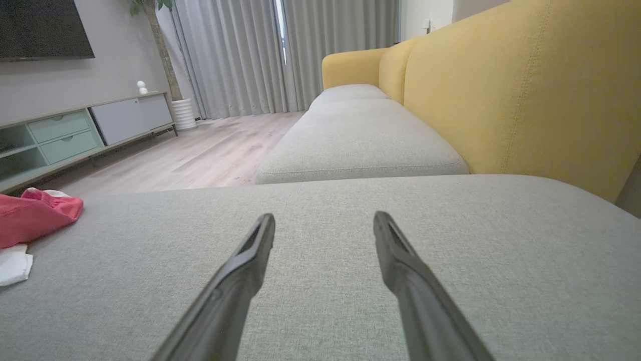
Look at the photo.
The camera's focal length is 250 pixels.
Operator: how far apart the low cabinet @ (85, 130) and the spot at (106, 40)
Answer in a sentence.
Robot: Measured point to point, the low cabinet @ (85, 130) and the spot at (106, 40) are 1.19 m apart.
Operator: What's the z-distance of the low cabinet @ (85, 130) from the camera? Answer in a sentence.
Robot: The image puts the low cabinet @ (85, 130) at a depth of 1.82 m.
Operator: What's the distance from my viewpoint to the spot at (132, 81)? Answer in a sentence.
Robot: The distance between the camera and the spot at (132, 81) comes out to 2.61 m.
